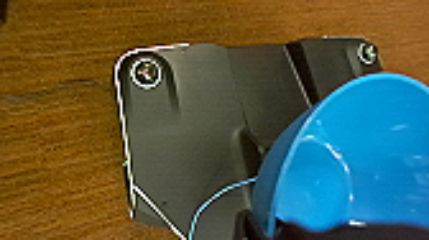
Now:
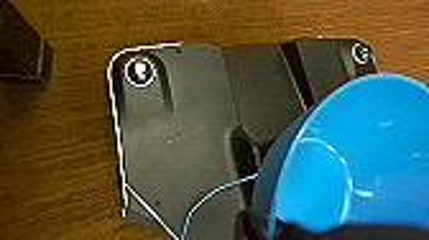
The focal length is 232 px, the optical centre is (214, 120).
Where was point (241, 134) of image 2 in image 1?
[246, 133]
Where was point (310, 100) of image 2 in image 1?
[315, 100]
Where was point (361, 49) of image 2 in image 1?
[367, 49]
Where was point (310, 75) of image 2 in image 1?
[315, 74]
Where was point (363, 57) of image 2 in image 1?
[369, 57]
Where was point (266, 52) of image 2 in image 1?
[271, 52]
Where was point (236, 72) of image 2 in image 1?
[241, 73]
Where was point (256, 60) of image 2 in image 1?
[261, 60]
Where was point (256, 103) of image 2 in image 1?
[262, 103]
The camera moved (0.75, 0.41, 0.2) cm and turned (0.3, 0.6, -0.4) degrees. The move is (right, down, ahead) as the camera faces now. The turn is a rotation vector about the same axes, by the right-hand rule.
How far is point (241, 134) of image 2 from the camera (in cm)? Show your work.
Match in image 1: (246, 133)
Lens distortion: small
With the camera's turn undone = (246, 133) rotated by (-0.3, -0.6, 0.4) degrees = (243, 134)
Parallax in x = 243 - 241 = 2 px, too small to triangulate
Estimated depth ≈ 43.1 cm
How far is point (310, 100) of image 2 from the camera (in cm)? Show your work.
Match in image 1: (315, 100)
Lens distortion: small
With the camera's turn undone = (315, 100) rotated by (-0.3, -0.6, 0.4) degrees = (312, 102)
Parallax in x = 312 - 310 = 2 px, too small to triangulate
Estimated depth ≈ 53.6 cm
